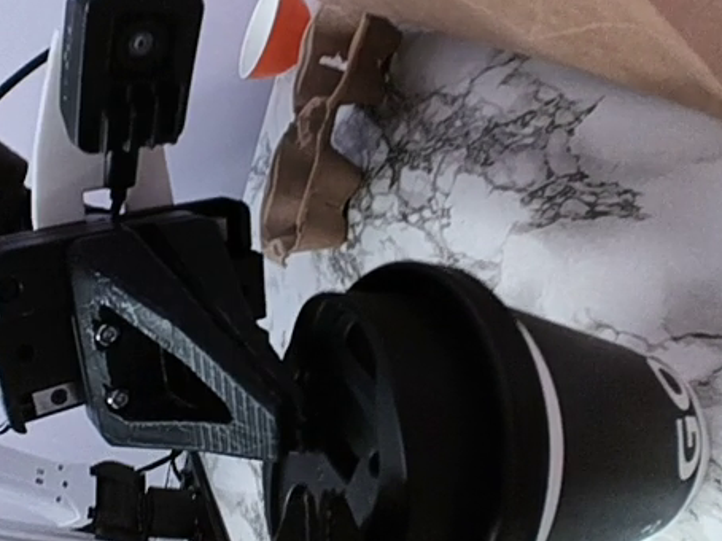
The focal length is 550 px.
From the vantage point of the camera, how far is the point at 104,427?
0.151 metres

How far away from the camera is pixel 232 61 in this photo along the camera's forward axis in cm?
66.1

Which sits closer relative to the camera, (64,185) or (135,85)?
(135,85)

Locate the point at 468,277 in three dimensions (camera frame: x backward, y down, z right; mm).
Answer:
(-109, 2, 22)

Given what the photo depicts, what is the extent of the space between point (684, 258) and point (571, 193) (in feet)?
0.210

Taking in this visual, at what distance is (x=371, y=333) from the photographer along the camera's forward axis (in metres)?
0.101

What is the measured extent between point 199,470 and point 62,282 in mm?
521

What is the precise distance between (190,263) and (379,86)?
27.9cm

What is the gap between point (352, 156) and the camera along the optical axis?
416 millimetres

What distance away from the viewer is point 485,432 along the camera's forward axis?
0.089m

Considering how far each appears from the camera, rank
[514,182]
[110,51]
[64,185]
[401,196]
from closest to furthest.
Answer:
1. [110,51]
2. [64,185]
3. [514,182]
4. [401,196]

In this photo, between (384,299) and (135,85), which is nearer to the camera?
(384,299)

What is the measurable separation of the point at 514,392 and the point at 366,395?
0.030m

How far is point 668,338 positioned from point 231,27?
647 millimetres

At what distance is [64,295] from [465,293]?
0.112 metres

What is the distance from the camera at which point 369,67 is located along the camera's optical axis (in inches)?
14.54

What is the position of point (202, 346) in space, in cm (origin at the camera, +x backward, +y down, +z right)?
(-12.1, 1.8, -3.6)

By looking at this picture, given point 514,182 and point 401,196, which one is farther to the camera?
point 401,196

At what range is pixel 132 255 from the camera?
0.458 feet

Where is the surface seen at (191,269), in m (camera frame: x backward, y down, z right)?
(-0.143, 0.000, -0.045)

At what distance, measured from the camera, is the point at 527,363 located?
0.096 metres

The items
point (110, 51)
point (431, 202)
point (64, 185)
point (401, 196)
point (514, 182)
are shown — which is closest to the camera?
point (110, 51)

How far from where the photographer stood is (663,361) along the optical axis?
0.168m
